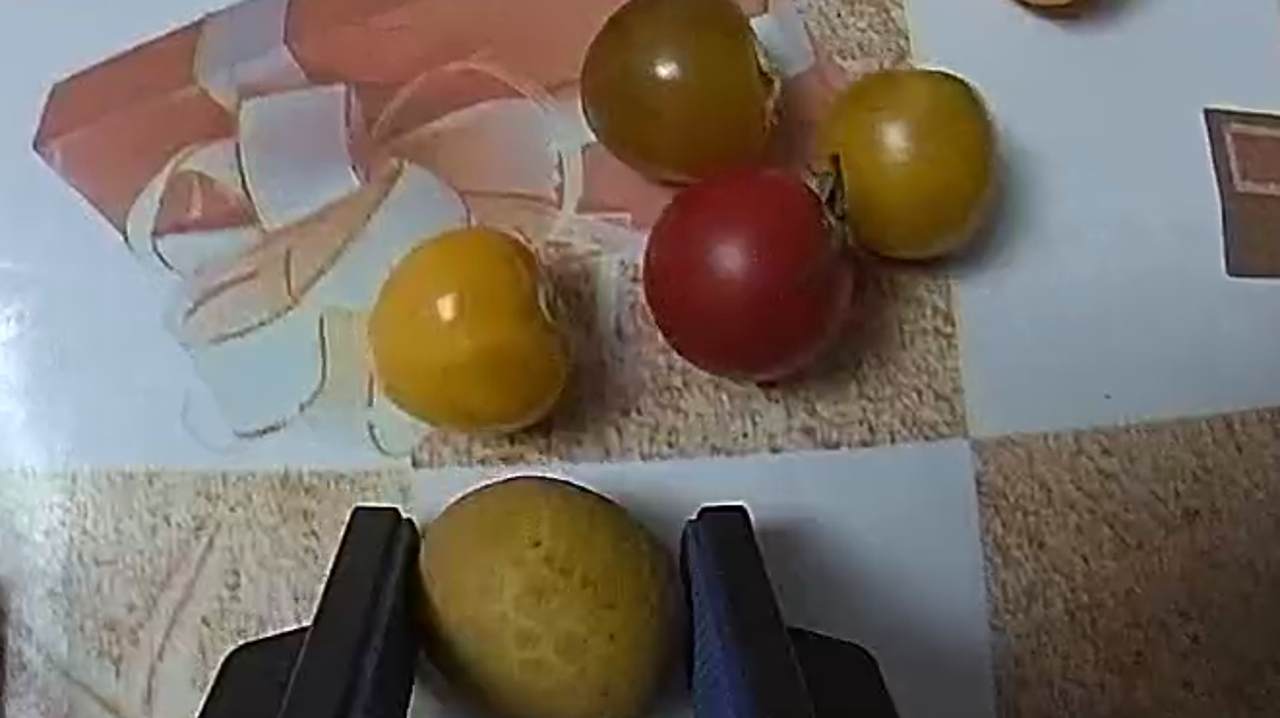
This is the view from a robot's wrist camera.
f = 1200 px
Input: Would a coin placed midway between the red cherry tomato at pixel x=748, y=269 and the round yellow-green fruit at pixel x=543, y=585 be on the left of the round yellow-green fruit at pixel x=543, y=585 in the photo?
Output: No
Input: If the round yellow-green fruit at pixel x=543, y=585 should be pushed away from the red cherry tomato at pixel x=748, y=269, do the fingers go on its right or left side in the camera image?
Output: Right
